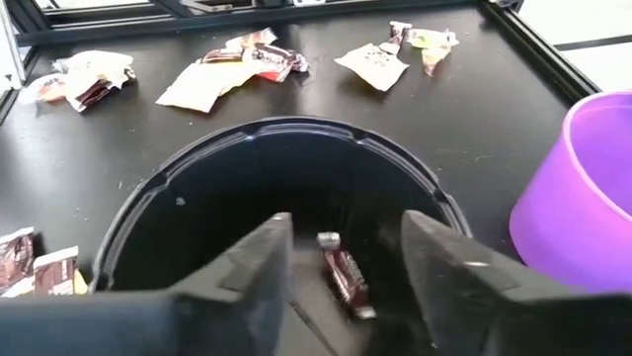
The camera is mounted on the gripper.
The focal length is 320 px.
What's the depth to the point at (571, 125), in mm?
Its depth is about 237 millimetres.
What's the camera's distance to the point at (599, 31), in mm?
It's about 2071 millimetres away.
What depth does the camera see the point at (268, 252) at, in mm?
The point at (268, 252) sits about 77 millimetres away.
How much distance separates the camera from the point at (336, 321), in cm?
25.0 centimetres or so.
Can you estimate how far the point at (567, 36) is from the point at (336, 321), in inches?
About 102.7 inches apart.
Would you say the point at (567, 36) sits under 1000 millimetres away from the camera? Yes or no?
no
